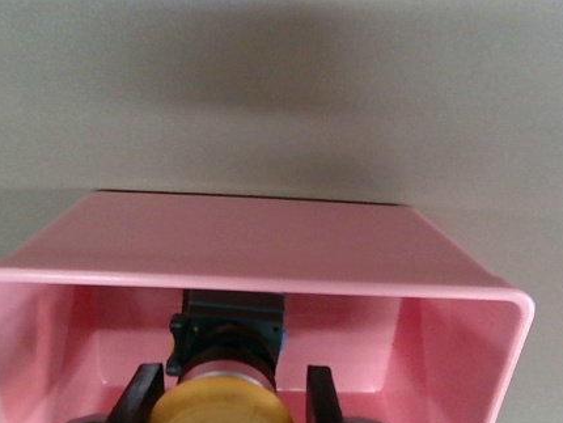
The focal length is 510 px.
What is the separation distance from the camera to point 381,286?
12.9 cm

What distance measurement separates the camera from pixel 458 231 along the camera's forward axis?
203mm

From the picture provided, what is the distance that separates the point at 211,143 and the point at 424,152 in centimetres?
7.9

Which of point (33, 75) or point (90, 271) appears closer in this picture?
point (90, 271)

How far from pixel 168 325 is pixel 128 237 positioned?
0.249 ft

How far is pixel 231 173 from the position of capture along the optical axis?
18.7 centimetres

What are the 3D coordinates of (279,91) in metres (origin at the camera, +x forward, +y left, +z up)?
(0.176, 0.001, 0.042)

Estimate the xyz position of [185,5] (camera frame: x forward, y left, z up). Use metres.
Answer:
(0.163, 0.031, 0.066)

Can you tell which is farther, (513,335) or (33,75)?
(33,75)

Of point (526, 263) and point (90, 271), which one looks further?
point (526, 263)

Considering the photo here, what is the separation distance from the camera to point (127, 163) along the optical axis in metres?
0.182

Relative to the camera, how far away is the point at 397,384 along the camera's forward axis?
21.8 centimetres

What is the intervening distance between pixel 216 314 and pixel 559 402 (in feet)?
0.619

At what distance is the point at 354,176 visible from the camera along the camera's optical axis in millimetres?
191

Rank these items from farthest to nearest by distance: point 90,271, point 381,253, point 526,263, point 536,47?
point 526,263
point 536,47
point 381,253
point 90,271

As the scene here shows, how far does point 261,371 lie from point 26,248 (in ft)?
0.235

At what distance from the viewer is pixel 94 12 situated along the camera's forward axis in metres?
0.161

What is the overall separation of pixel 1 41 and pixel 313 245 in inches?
4.77

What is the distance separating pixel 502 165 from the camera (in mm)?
193

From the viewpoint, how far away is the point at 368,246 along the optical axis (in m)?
0.153

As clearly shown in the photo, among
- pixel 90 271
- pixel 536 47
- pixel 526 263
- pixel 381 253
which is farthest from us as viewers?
pixel 526 263

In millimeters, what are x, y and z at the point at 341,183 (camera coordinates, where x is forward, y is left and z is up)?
(192, -22, 10)

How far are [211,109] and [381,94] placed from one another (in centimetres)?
6.0
